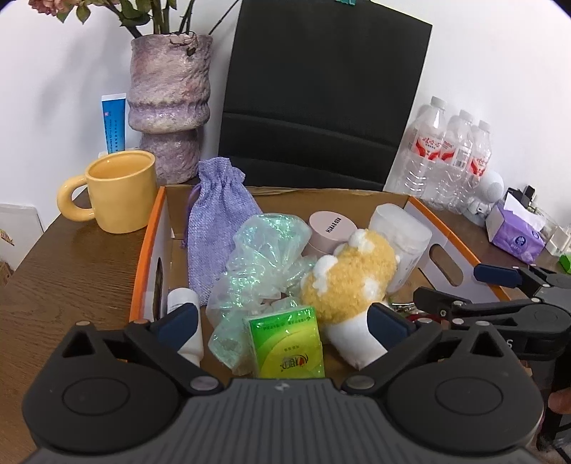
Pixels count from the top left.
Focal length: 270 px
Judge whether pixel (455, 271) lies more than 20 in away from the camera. No.
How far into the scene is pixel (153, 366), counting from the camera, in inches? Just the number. 2.7
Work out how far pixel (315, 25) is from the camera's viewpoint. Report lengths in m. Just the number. 0.253
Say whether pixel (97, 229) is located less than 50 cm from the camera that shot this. Yes.
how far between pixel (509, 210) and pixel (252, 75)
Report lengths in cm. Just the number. 57.3
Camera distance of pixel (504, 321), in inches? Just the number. 4.3
